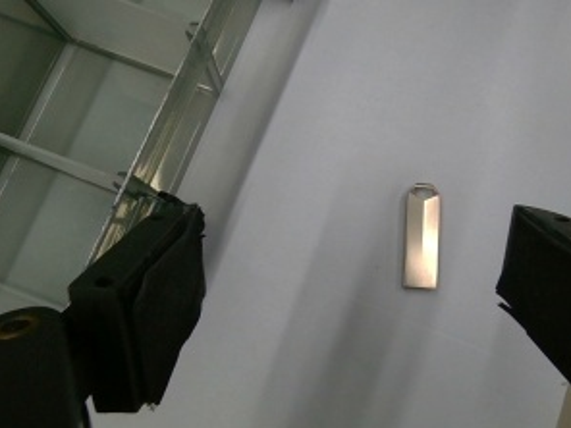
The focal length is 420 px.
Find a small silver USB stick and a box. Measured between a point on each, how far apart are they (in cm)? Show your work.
Small silver USB stick: pixel (421, 236), depth ≈ 15.3 cm
Box: pixel (37, 126), depth ≈ 15.7 cm
Gap across the image ≈ 15.0 cm
Depth gap = 15.7 - 15.3 = 0.4 cm
Straight-line distance = √(gap across the image² + depth gap²) = √(15.0² + 0.4²) = 15.0 cm
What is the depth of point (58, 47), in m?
0.16
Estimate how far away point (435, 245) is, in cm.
15.3
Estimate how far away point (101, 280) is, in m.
0.07
